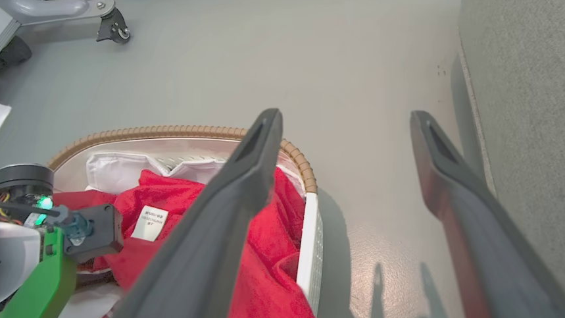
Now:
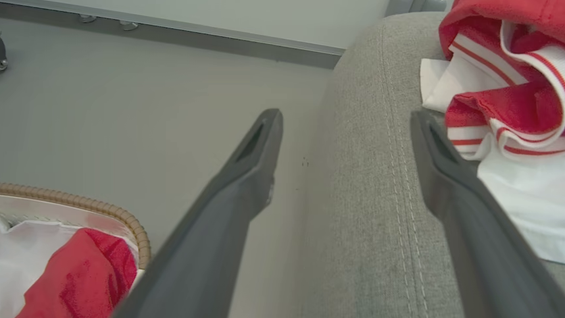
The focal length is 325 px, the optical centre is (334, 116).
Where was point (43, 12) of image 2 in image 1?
out of view
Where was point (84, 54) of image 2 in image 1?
[191, 8]
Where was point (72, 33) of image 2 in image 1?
out of view
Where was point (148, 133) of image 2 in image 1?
[269, 70]
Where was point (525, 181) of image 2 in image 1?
out of view
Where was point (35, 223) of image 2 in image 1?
[192, 163]
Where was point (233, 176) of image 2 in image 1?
on the gripper
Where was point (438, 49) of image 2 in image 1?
out of view
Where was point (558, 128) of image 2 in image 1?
out of view
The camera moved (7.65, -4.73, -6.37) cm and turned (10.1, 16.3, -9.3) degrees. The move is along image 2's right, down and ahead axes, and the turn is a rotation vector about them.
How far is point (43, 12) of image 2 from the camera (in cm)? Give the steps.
Match in image 1: out of view, so can't triangulate
Estimated depth ≈ 75.7 cm
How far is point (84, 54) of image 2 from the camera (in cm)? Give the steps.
Match in image 1: (191, 8)
Lens distortion: too large to triangulate
Estimated depth ≈ 69.5 cm
